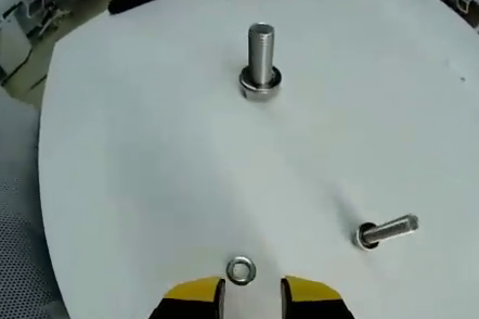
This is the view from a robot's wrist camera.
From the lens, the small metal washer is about 14.0cm away.
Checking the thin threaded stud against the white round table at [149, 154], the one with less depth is the thin threaded stud.
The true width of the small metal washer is 2.0cm.
